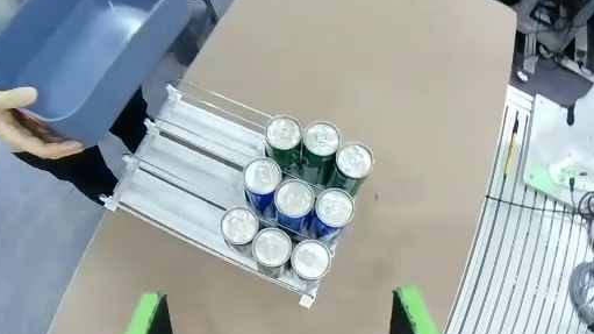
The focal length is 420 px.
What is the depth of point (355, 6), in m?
0.823
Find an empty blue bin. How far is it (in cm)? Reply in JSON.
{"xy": [83, 37], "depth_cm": 54.6}
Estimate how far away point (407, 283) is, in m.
0.638
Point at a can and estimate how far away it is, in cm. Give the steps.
Location: (291, 206)
Edge pixels: (274, 201), (313, 210)
Span in the image = sqrt((313 - 274)^2 + (210 - 201)^2) = 40 px
Physical span ≈ 5.1 cm
Depth = focal length * physical span / span in the image = 420 * 5.1 / 40 = 53.5 cm
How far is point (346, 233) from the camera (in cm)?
66.6
